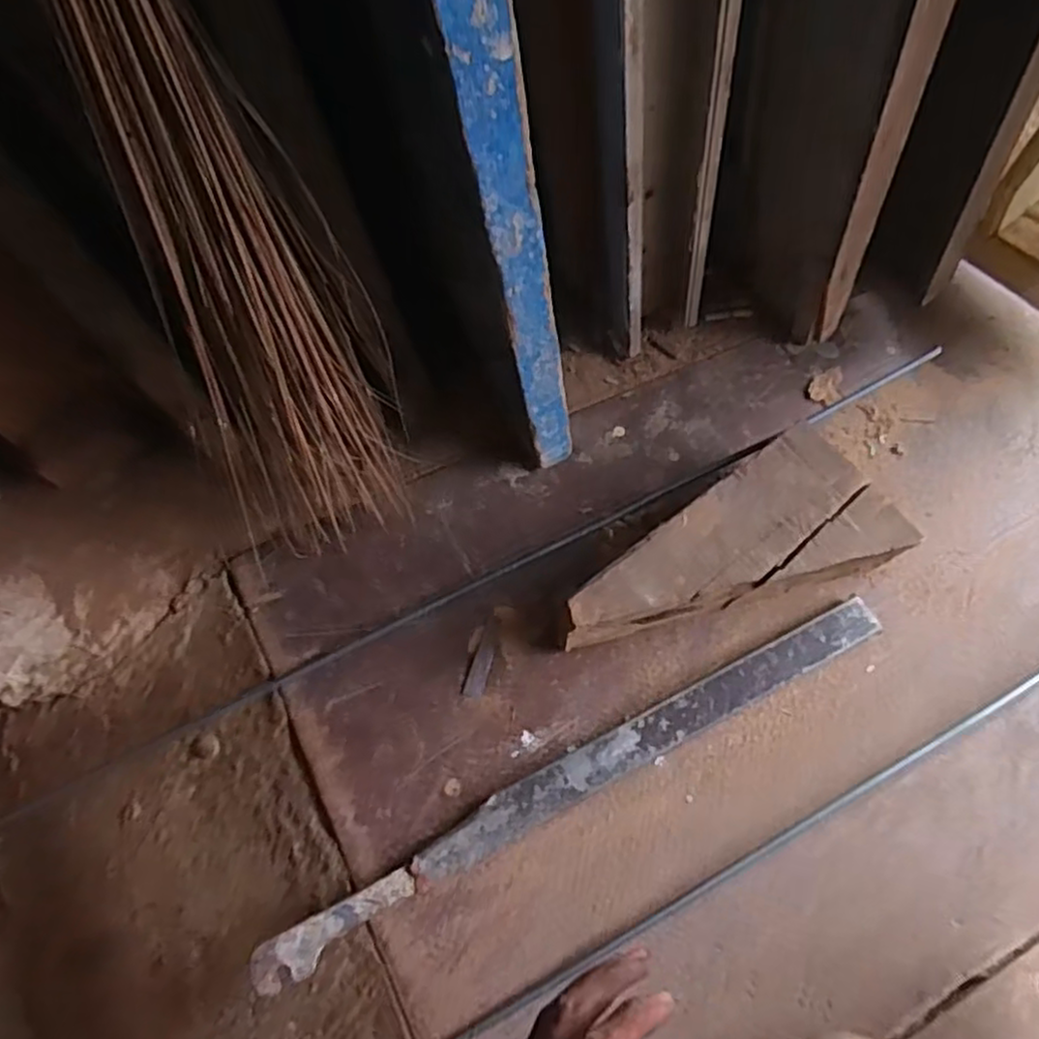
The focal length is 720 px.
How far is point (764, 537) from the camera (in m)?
0.56
